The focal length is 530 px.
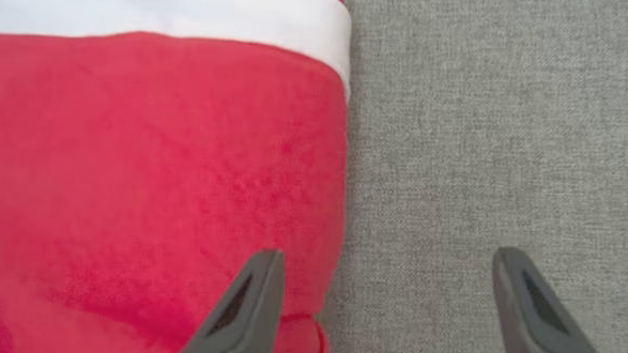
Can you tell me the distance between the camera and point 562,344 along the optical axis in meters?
0.07

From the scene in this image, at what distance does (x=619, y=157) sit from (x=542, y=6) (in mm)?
52

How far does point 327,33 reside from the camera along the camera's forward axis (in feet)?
0.48

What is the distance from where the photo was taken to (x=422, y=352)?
0.14 meters

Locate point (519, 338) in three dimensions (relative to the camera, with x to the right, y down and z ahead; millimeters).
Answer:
(33, 27, 81)

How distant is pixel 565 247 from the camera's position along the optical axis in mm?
134

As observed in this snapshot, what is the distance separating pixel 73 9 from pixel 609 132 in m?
0.16

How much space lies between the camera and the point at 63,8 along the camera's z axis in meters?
0.16

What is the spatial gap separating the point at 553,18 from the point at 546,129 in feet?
0.12

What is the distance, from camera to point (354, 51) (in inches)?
6.47

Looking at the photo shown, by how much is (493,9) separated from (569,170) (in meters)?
0.06

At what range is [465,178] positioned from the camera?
14.6 centimetres

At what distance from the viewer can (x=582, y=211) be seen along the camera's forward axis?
135 mm

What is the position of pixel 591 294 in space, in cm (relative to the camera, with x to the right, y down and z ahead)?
(7.5, 3.2, 13.0)

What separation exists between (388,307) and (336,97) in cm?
6.0

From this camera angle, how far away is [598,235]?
0.13 m

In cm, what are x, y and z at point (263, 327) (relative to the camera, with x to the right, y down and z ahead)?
(-0.8, 2.5, 8.9)
